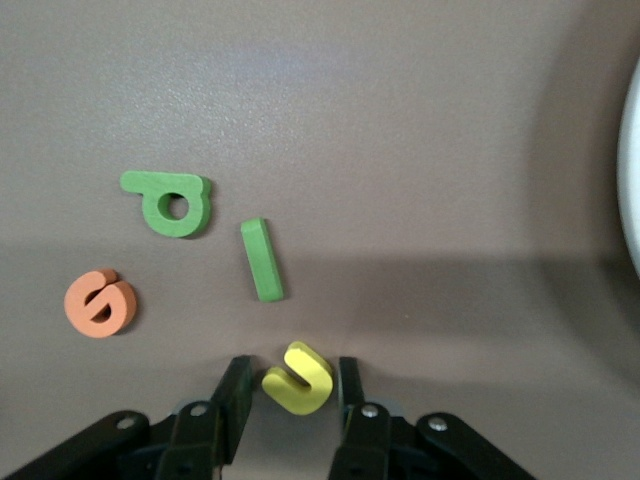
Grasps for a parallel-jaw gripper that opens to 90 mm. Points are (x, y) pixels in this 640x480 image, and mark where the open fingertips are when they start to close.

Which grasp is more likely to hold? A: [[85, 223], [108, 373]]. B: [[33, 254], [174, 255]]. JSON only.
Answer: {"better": "A", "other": "slips"}

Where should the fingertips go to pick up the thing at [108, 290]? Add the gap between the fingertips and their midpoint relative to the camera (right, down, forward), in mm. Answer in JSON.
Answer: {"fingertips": [[81, 247], [129, 355]], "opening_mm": 48, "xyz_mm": [-89, 25, 157]}

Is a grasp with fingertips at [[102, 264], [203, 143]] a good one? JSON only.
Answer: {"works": false, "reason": "slips"}

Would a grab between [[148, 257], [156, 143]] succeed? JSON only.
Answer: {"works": true}

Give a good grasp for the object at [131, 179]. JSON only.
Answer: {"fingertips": [[168, 144], [171, 262]]}

